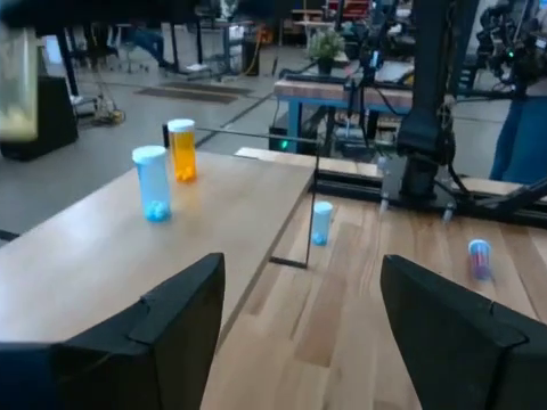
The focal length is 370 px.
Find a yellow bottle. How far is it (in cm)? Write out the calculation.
Pixel: (181, 140)
Edges: (180, 119), (183, 181)
Span in the image = sqrt((183 - 180)**2 + (181 - 119)**2) = 62 px
Actual span ~ 6.4 cm
Depth = focal length * actual span / span in the image = 370 * 6.4 / 62 = 38.2 cm
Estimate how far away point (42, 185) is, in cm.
253.2
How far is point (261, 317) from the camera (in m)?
0.424
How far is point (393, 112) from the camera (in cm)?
160.4
